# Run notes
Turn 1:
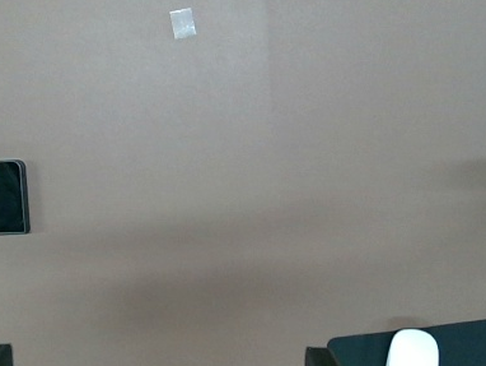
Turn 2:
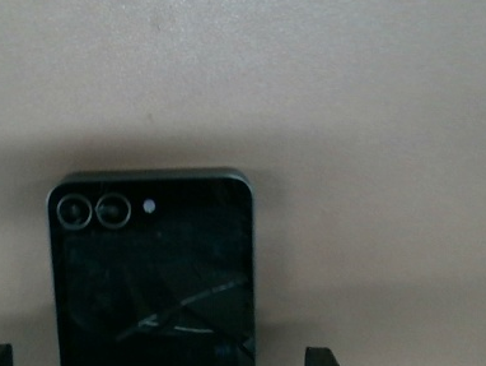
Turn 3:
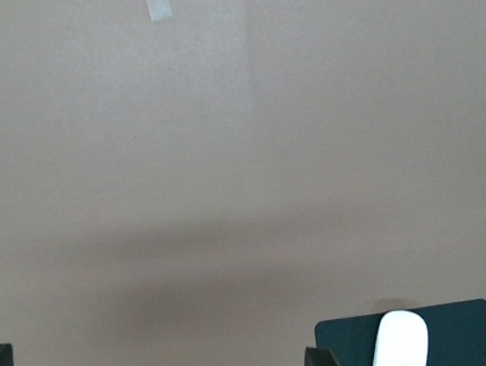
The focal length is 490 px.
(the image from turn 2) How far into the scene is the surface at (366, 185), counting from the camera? 18.9 centimeters
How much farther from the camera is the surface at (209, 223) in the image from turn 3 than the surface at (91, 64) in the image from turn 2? 39.8 centimeters
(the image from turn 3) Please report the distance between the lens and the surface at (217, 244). 56.9 centimeters
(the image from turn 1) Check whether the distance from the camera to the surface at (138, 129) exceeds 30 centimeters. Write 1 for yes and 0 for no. 1
